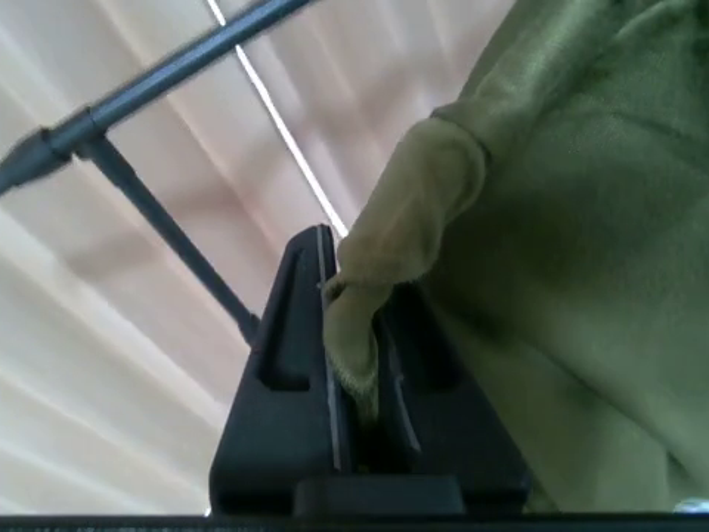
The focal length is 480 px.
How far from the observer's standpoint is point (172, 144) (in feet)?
2.113

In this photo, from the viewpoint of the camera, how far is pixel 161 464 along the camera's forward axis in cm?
107.8

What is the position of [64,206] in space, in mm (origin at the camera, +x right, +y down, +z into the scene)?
(-409, -84, 636)

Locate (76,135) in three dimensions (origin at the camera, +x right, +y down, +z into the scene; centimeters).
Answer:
(-21.1, -9.9, 34.4)

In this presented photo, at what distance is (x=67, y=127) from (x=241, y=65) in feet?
0.985

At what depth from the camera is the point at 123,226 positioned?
0.696m

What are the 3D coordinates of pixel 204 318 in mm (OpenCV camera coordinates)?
(-273, 94, 847)

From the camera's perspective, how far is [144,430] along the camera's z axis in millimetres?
989

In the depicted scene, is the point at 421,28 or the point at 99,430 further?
the point at 99,430

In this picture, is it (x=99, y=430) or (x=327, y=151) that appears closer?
(x=327, y=151)

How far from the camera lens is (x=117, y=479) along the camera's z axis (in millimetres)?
1064

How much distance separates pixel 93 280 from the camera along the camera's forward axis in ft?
2.333

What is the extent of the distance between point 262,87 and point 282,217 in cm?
21.7

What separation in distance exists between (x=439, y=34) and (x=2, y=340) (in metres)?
0.828

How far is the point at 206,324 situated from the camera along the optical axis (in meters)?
0.855

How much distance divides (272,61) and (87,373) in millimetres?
653

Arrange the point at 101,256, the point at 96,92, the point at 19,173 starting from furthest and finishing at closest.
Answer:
1. the point at 101,256
2. the point at 96,92
3. the point at 19,173

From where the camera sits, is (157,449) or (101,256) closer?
(101,256)

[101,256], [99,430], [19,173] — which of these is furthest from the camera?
[99,430]

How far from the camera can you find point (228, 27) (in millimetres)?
337

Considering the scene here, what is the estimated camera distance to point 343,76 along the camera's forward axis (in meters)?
0.669

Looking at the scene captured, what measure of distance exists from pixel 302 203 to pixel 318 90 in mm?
172

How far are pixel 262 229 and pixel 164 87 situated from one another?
1.482 ft
